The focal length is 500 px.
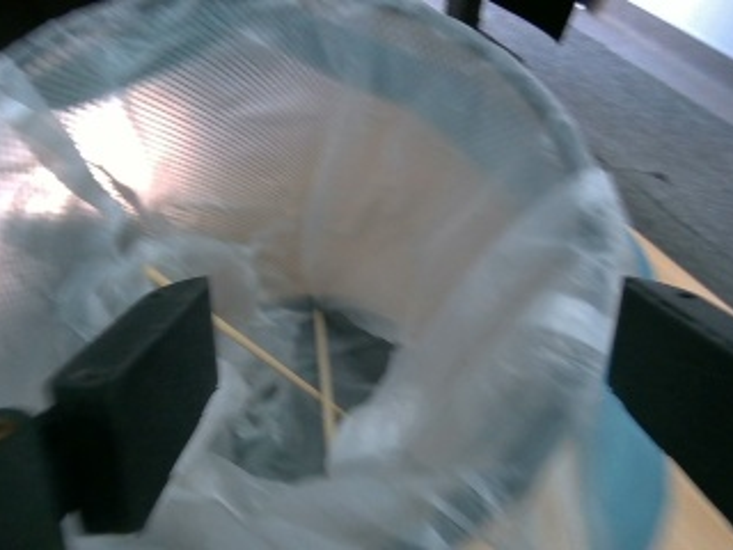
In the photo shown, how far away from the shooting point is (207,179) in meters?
0.279

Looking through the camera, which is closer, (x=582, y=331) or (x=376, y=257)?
(x=582, y=331)

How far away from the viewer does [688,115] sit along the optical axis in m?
1.503

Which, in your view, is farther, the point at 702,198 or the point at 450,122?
the point at 702,198

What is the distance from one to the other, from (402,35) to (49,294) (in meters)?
0.195

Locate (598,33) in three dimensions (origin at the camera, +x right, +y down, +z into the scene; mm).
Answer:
(810, -843, 1719)

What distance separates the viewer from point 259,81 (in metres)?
0.248

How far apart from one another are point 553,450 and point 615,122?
1.625m

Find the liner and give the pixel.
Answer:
(422, 218)

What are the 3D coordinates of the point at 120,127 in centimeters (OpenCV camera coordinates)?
(-11.6, -7.0, 23.3)

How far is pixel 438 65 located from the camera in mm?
211

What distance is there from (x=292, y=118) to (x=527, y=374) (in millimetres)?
193

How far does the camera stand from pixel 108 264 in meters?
0.245

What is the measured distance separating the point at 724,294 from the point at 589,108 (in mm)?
676

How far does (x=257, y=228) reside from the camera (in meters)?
0.318

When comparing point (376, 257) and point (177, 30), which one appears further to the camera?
point (376, 257)

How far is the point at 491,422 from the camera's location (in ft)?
0.403

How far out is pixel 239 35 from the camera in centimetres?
23.1
